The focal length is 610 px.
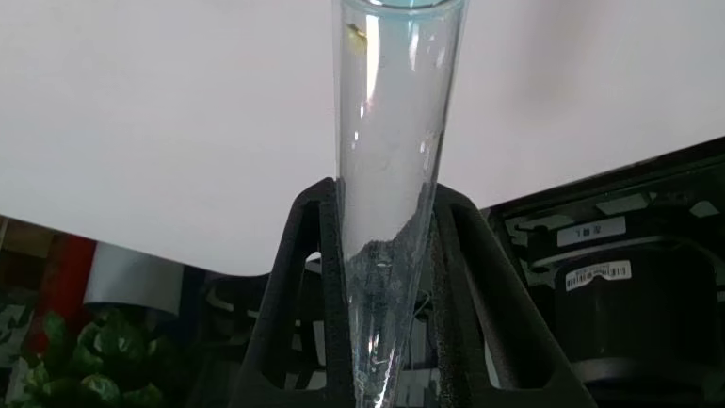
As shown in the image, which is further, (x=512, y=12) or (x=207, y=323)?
(x=207, y=323)

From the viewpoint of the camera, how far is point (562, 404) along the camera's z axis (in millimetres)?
79

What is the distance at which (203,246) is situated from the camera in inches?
17.46

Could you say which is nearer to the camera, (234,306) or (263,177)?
(263,177)

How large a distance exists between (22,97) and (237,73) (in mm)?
106

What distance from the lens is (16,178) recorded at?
0.349 metres

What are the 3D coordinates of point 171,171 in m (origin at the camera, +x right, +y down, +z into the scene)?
(-0.103, -0.017, 0.324)

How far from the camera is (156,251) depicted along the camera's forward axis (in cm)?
46.3

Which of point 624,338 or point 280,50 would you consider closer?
point 280,50

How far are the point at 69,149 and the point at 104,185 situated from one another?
1.70 inches

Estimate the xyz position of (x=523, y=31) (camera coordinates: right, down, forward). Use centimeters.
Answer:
(5.3, -5.6, 20.3)

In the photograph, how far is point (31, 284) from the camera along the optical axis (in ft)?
10.495

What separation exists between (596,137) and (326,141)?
0.117m

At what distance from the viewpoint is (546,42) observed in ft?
0.682

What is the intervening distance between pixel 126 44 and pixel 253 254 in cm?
25.1

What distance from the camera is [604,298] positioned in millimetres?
329

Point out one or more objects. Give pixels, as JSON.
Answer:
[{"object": "tube", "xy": [397, 106]}]

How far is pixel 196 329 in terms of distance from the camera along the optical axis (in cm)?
218.4
